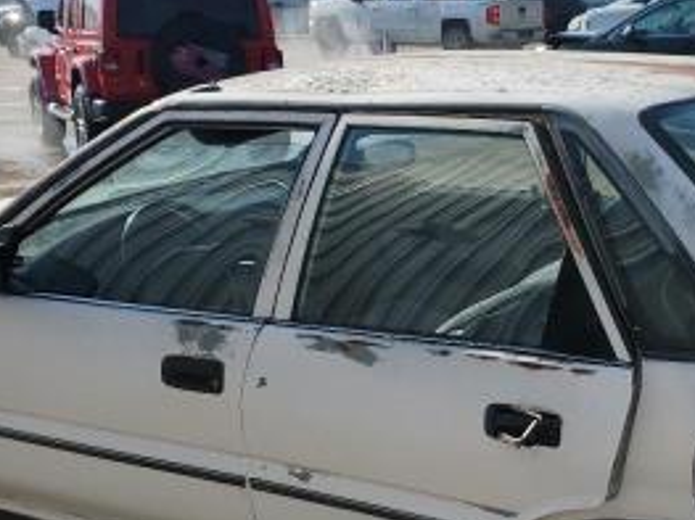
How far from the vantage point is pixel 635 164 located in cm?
288

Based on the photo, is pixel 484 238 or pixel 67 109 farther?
pixel 67 109

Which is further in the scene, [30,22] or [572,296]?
[30,22]

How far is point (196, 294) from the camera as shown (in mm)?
3550

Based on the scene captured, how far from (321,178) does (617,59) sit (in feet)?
3.42

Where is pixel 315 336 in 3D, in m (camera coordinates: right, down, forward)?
(-0.08, 0.19, 3.24)

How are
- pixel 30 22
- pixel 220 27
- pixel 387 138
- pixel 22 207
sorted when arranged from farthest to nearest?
pixel 30 22 > pixel 220 27 > pixel 22 207 > pixel 387 138

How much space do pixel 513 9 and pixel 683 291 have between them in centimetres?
2752

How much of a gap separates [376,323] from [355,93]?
0.65 metres

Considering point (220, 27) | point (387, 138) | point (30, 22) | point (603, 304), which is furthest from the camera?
point (30, 22)

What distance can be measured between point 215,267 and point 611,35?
42.3ft

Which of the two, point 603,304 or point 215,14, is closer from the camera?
point 603,304

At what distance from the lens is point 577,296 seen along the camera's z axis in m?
2.86

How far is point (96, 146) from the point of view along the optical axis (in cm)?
385

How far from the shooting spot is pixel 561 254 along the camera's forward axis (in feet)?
9.64

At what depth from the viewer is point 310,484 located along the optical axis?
326 centimetres

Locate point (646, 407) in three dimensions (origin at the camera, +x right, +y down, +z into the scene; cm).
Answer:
(63, 31, 267)

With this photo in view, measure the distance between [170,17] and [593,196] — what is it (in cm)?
1057

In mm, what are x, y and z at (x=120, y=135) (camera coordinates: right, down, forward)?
(-627, -339, 3789)

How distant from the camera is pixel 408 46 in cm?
3244

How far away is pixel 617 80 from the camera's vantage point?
11.0 feet

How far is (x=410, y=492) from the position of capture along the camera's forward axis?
308cm

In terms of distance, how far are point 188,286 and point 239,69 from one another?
33.0 ft
